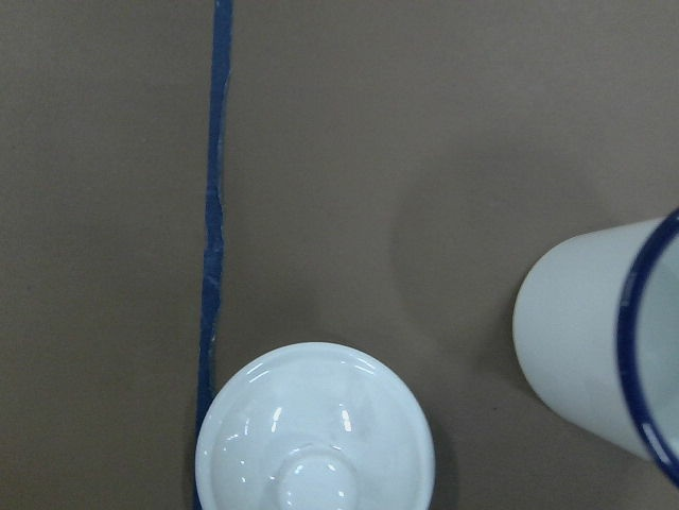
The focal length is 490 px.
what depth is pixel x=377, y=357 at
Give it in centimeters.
24.1 centimeters

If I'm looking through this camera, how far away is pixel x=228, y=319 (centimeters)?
23.8 centimeters

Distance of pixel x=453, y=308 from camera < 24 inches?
yes

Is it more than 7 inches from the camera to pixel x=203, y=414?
yes

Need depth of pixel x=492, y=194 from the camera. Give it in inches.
9.8 inches

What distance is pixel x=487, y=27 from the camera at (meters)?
0.257 meters

